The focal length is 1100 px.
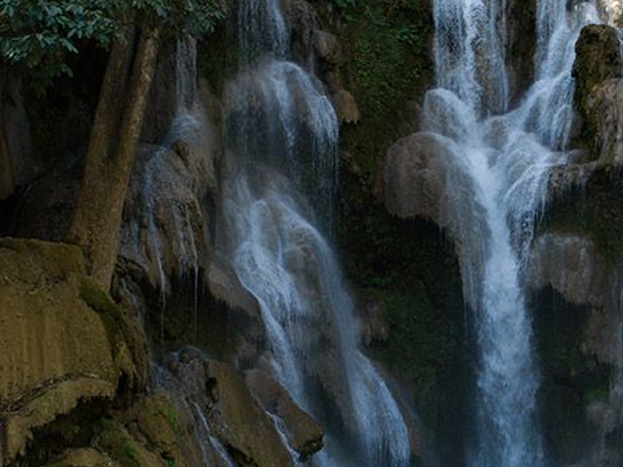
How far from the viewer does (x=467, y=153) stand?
22.4 metres

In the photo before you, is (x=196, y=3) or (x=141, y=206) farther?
(x=141, y=206)

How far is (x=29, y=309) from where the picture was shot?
525 inches

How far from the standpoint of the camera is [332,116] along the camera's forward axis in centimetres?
2205

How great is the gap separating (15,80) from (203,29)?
507 cm

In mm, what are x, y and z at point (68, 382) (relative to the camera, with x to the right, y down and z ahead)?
(-2782, 1717, 13248)

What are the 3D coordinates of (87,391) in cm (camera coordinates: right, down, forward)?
(-260, 185, 1340)

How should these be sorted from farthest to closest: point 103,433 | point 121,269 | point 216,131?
point 216,131 → point 121,269 → point 103,433

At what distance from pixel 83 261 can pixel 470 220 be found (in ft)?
28.3

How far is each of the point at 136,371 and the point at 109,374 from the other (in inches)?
34.0

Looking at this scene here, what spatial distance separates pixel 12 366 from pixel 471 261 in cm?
994

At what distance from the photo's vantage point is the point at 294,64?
889 inches

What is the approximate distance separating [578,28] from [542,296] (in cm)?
741

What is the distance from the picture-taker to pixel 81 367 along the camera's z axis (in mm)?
13506

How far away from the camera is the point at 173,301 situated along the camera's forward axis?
17566 millimetres

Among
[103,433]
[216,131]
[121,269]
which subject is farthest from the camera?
[216,131]

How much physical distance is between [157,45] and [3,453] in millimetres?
6344

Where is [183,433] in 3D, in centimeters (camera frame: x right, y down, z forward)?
(-167, 262, 1492)

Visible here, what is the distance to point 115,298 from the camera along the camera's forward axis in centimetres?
1653

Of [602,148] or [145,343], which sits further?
[602,148]

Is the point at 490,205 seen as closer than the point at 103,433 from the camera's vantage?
No

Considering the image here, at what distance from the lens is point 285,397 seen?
17289 millimetres

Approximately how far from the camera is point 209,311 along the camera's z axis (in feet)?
58.4
